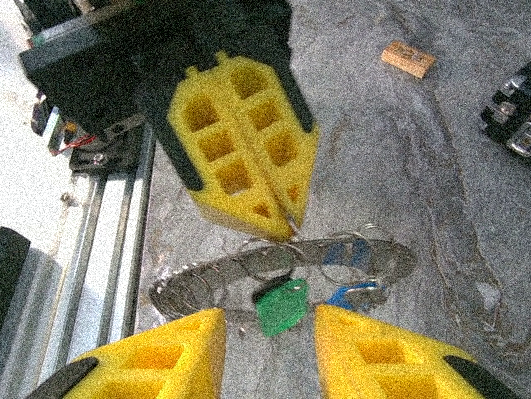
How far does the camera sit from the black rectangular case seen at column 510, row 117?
Roughly 314 mm from the viewpoint.

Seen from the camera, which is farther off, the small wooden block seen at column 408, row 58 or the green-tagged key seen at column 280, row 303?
That would be the small wooden block.

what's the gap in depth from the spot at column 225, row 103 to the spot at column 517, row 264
by 172 mm

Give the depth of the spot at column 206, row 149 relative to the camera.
The camera is 108 mm from the spot at column 206, row 149.

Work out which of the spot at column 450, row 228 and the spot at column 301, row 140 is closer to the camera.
It's the spot at column 301, row 140.

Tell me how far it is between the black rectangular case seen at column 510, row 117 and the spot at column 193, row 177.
My estimate is 344 mm.

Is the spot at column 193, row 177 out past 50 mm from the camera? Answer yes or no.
Yes

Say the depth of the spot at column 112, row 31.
Roughly 100 mm.

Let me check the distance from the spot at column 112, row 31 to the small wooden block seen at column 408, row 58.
I get 401 mm.

